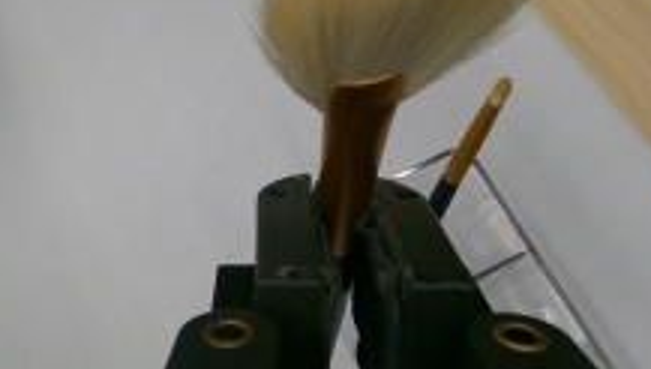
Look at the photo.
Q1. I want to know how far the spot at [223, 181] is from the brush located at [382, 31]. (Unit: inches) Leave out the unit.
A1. 10.5

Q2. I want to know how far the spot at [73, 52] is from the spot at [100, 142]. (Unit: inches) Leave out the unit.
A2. 2.5

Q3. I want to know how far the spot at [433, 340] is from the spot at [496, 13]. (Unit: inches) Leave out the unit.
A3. 1.6

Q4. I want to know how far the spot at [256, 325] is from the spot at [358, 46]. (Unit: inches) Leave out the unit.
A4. 1.4

